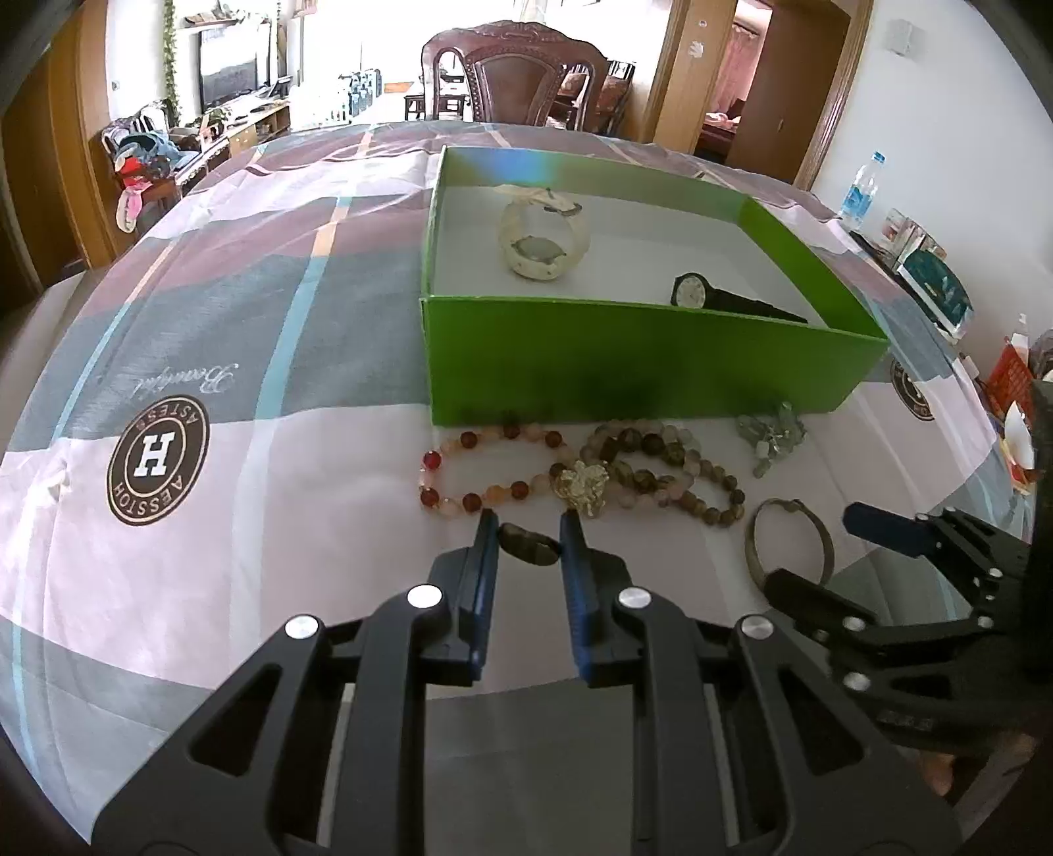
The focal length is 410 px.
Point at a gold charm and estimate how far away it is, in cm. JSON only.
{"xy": [579, 486], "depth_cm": 16.5}
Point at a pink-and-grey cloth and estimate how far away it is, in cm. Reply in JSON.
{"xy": [268, 301], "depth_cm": 22.5}
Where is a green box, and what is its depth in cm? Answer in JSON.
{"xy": [550, 357], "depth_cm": 15.6}
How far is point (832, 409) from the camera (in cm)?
22.7
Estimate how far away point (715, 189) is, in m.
0.29
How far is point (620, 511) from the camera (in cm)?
17.1
